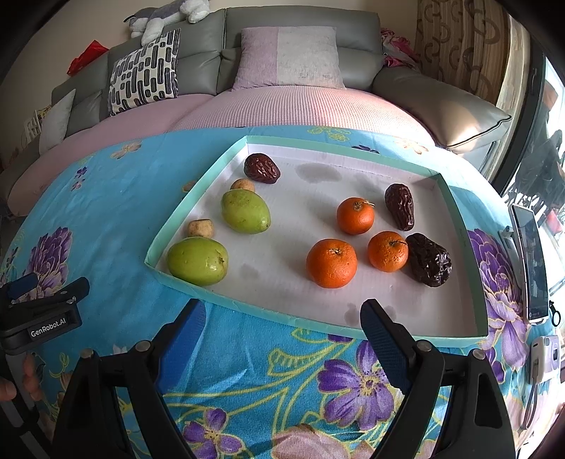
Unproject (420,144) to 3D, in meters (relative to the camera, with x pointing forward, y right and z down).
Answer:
(0.364, 0.301, -0.214)

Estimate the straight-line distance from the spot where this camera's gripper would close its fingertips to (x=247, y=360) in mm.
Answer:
53

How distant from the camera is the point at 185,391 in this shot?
11.6 cm

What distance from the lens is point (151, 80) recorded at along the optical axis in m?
0.598

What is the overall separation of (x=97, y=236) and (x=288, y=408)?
0.289 metres

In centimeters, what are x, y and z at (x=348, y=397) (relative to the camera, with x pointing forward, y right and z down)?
(11.5, 4.6, 10.5)

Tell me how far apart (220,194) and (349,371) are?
0.225m

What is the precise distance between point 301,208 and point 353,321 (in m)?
0.127

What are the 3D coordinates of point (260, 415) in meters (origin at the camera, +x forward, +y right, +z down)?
(0.108, -0.014, 0.114)

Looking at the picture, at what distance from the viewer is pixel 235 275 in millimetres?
178

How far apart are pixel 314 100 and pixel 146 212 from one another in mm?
486

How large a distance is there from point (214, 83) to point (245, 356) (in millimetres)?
1081

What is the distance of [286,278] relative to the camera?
0.176 m

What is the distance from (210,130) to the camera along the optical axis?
374mm

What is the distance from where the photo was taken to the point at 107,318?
144 mm

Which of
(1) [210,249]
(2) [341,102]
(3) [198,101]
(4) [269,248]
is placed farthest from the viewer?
(3) [198,101]

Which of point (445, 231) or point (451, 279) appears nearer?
point (451, 279)

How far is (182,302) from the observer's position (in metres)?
0.162

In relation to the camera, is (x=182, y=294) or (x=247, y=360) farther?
(x=182, y=294)

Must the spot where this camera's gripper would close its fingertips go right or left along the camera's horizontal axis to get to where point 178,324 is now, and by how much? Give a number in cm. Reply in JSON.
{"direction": "left", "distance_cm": 4.7}

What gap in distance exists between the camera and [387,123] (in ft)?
1.420

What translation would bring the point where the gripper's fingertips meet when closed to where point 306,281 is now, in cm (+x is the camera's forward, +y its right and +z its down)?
(4.5, 1.9, -0.5)

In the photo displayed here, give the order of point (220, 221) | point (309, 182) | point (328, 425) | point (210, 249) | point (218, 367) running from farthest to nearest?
1. point (309, 182)
2. point (220, 221)
3. point (210, 249)
4. point (218, 367)
5. point (328, 425)

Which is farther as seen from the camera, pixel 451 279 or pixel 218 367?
pixel 451 279

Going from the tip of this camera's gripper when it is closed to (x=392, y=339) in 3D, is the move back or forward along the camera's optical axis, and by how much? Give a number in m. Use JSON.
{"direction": "back", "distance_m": 0.056}

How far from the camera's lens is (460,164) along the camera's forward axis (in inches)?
12.82

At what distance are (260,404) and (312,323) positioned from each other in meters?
0.067
